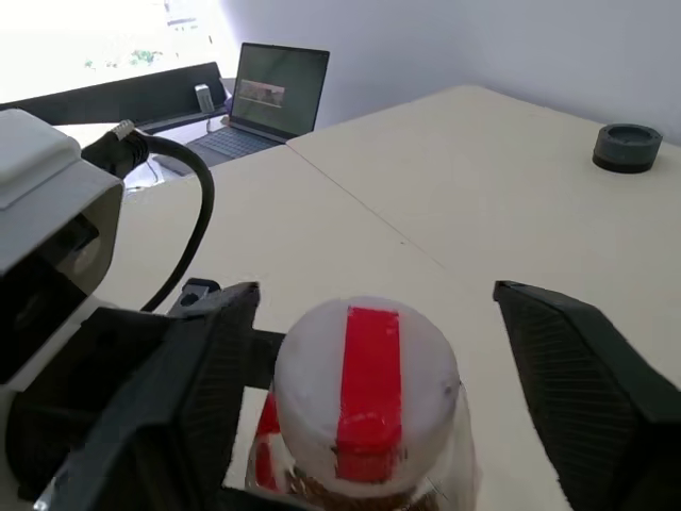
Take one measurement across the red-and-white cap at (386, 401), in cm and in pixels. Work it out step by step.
Real size ≈ 3.6 cm
Edges: (275, 379), (452, 414)
Apparent size = √((452 - 275)² + (414 - 379)²) = 180 px
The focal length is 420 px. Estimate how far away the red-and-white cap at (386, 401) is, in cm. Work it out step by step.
Depth = focal length × real size / apparent size = 420 × 3.6 / 180 = 8.4 cm
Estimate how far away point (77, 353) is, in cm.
10.8
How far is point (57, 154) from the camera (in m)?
0.091
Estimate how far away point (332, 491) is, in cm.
8.6
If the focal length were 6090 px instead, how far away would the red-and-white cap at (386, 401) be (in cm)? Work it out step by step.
Depth = focal length × real size / apparent size = 6090 × 3.6 / 180 = 121.8 cm
